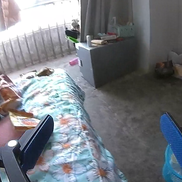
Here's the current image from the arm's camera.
Say the depth of the bare concrete floor at [140, 104]. It's about 1.052 meters away.
Estimate the camera's range to the grey cabinet at [107, 59]. 1.266 meters from the camera.
Compute the depth of pixel [18, 83] in camera coordinates. 0.534 meters, roughly.
Does pixel [21, 78] sit beyond the 0.8 meters mark from the camera? True or false? False
Could you estimate how far pixel [58, 127] is from the camera? Roughly 0.315 meters from the viewpoint.
What distance is pixel [61, 123] from the camera at? Somewhere near 0.326 meters.
closer one? pixel [60, 5] / pixel [137, 38] Should be pixel [137, 38].
Kindly provide the distance between pixel [18, 83] and the grey cabinet at [107, 59]. The distance is about 0.923 meters.
